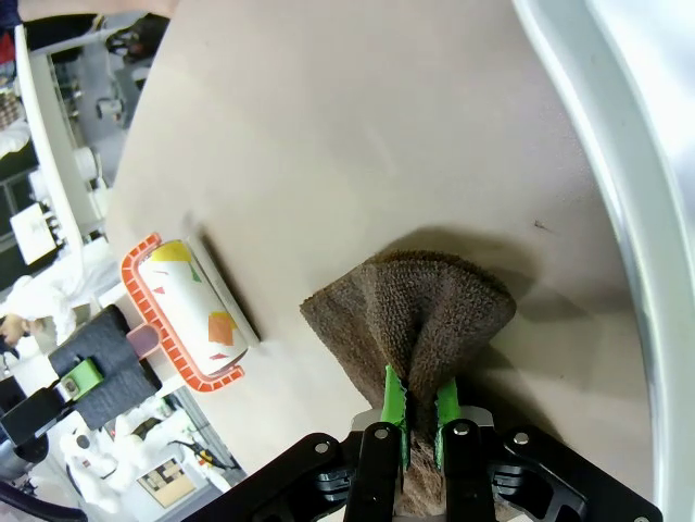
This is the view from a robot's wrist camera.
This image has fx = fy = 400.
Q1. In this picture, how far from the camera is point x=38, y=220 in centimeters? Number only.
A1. 369.0

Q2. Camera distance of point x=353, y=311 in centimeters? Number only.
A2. 17.9

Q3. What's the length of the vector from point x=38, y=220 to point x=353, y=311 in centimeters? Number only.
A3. 505.8

